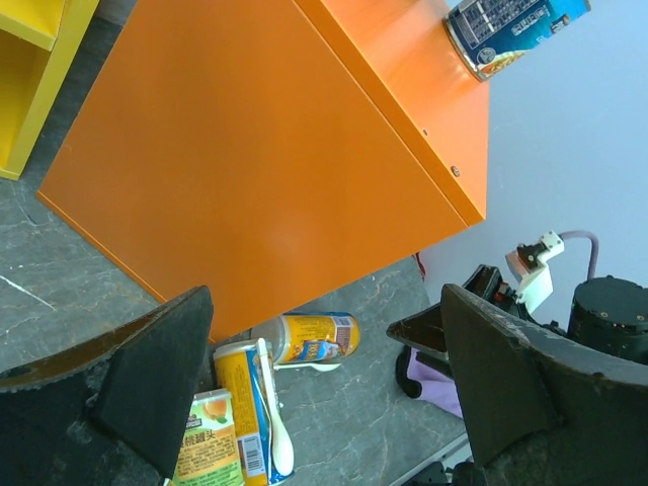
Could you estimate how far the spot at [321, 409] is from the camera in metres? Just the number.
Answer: 0.540
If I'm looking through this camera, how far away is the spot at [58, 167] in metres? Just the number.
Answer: 0.351
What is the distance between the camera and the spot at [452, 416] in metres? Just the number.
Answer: 0.754
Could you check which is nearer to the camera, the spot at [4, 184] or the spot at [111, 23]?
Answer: spot at [4, 184]
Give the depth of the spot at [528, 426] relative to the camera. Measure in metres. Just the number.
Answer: 0.083
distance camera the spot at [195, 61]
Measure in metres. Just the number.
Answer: 0.246
